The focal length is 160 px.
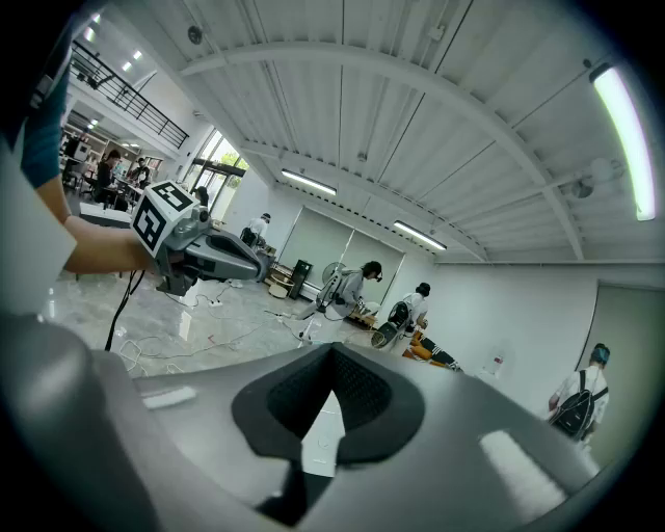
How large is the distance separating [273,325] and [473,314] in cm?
396.6

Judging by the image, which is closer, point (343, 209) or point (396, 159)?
point (396, 159)

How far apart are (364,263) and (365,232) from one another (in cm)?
97.1

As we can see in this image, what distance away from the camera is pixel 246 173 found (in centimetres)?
467.2

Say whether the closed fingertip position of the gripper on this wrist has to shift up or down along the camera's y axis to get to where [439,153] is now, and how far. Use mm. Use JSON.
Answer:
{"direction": "up", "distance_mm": 1307}

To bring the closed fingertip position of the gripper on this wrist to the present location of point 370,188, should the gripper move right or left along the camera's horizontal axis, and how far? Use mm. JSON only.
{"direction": "right", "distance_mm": 699}

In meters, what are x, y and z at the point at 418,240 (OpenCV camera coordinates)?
(2.550, -0.731, 4.255)

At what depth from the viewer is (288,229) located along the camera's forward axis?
4795 mm

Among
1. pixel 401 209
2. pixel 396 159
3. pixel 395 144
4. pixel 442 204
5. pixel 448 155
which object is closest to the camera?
pixel 448 155

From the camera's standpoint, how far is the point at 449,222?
7.969 ft

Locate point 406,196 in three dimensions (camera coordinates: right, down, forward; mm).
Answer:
(1335, -1214, 2505)

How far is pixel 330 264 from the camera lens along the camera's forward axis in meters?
4.720

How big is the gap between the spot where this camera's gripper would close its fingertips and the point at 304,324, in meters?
3.207

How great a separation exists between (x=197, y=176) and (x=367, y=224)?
7.166m

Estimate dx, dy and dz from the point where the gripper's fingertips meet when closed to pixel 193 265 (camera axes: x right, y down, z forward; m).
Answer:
(-0.194, -0.053, 0.081)

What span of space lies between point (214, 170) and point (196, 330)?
21.761 ft

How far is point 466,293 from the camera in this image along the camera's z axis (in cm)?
301.0

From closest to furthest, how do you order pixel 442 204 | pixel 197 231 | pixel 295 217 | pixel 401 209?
pixel 197 231 → pixel 442 204 → pixel 401 209 → pixel 295 217

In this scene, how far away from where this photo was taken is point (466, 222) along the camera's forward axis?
7.202ft

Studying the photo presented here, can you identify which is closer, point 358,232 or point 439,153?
point 439,153

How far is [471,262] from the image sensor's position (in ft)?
9.828

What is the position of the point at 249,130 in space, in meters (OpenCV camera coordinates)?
(-1.531, -2.543, 2.221)

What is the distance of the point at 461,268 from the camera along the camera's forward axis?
3.444 meters

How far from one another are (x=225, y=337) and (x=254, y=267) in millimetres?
2066

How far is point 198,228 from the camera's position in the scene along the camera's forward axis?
0.647 ft

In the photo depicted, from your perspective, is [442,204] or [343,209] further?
[343,209]

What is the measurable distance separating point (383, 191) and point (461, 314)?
3.168 m
